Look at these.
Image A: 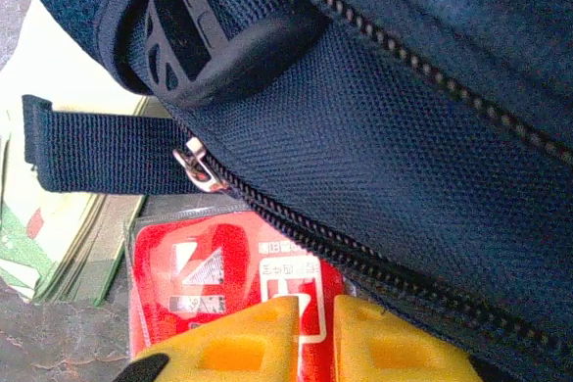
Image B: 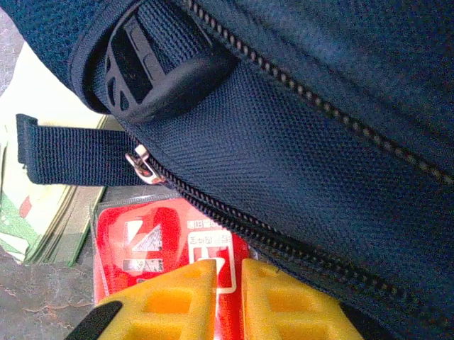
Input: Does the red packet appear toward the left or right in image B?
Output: left
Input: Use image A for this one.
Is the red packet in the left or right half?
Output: left
